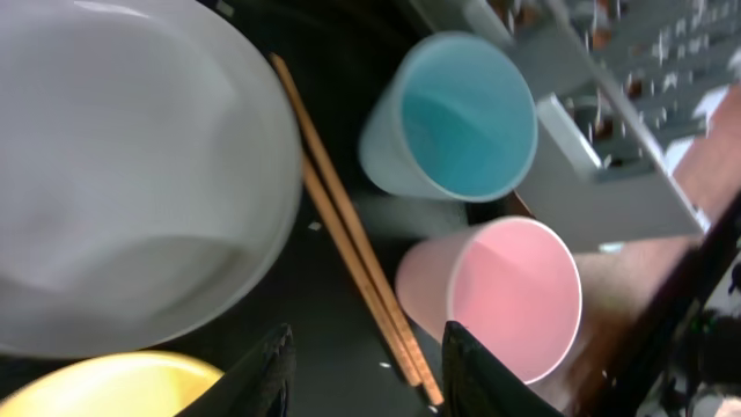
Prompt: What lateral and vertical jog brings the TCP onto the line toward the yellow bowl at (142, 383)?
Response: left 11.4cm, down 8.8cm

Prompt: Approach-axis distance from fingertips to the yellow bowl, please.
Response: 5.8cm

